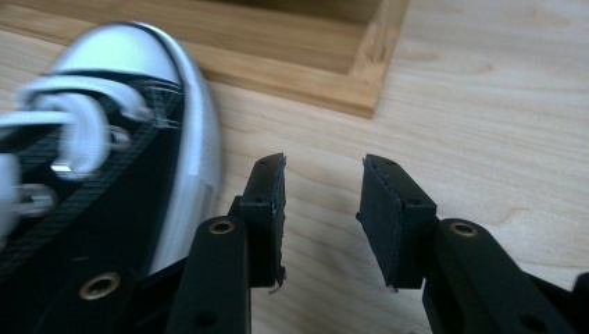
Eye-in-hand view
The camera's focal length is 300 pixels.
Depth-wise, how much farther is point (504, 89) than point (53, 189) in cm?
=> Just about 8.3 cm.
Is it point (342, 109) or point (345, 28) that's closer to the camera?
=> Point (342, 109) is nearer the lens.
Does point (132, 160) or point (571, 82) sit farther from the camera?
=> Point (571, 82) is further away.
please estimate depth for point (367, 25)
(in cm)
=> Looks like 21.1 cm.
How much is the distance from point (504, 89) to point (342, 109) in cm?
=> Just about 10.2 cm.
